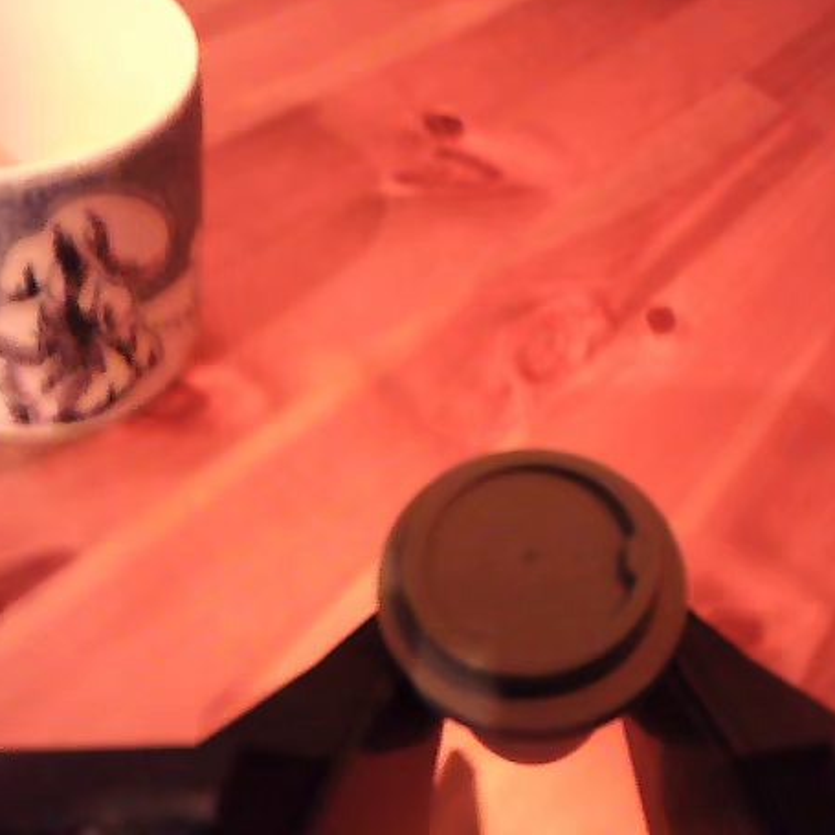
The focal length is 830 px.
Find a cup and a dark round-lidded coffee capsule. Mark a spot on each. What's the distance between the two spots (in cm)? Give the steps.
Cup: pixel (54, 173), depth ≈ 14.0 cm
Dark round-lidded coffee capsule: pixel (531, 586), depth ≈ 8.7 cm
Offset across the image ≈ 9.7 cm
Depth offset = 14.0 − 8.7 = 5.3 cm
Straight-line distance = √(offset across the image² + depth offset²) = √(9.7² + 5.3²) = 11.1 cm
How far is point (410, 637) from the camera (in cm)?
8.8
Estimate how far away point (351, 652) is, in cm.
9.7
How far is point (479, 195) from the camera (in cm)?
28.3
